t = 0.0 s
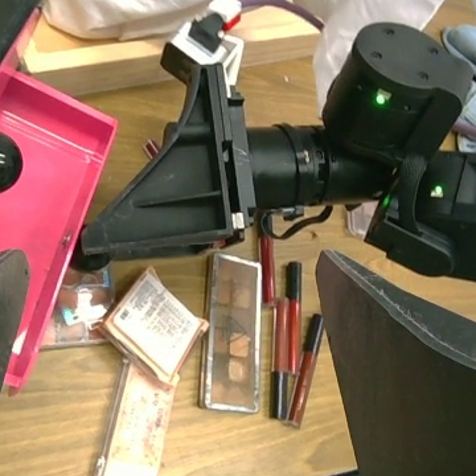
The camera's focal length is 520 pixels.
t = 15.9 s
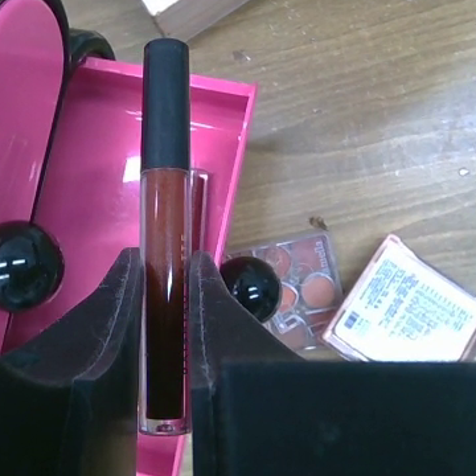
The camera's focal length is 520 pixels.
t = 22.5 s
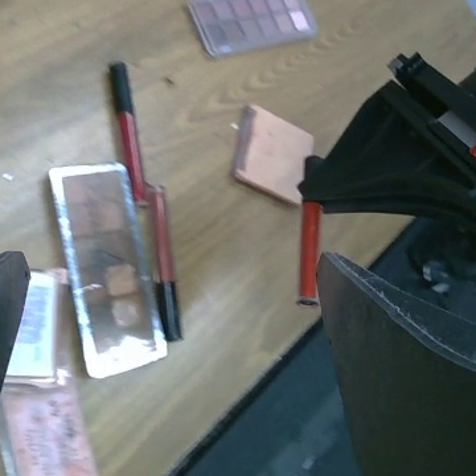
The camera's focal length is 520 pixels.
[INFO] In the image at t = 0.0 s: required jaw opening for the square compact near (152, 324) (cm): 6.4
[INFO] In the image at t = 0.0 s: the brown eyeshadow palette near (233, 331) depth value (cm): 43.7
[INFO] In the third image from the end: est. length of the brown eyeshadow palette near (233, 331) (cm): 12.9
